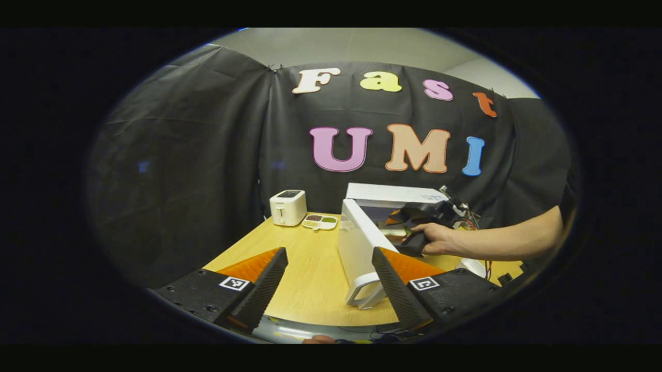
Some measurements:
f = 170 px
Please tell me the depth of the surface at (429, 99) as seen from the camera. Seen from the camera, the surface at (429, 99) lies at a depth of 26.2 inches.
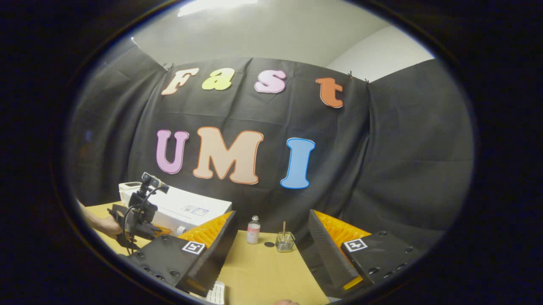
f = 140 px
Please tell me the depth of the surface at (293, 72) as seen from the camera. Seen from the camera, the surface at (293, 72) lies at a depth of 30.5 inches.
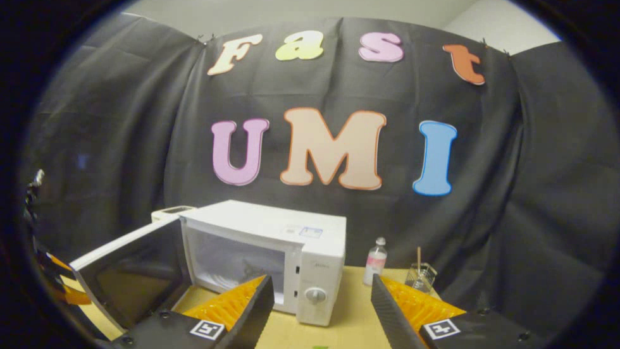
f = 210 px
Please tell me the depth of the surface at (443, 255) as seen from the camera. Seen from the camera, the surface at (443, 255) lies at a depth of 25.6 inches.
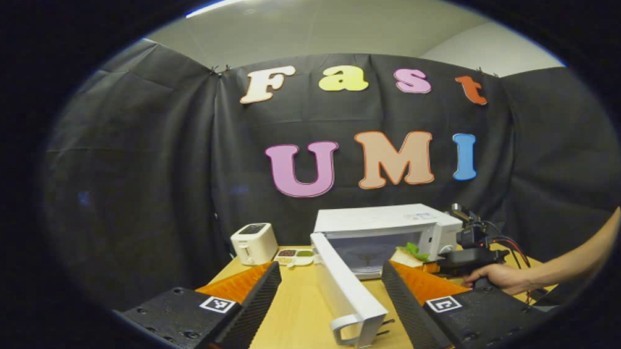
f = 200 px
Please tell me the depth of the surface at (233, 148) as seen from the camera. Seen from the camera, the surface at (233, 148) lies at a depth of 31.6 inches.
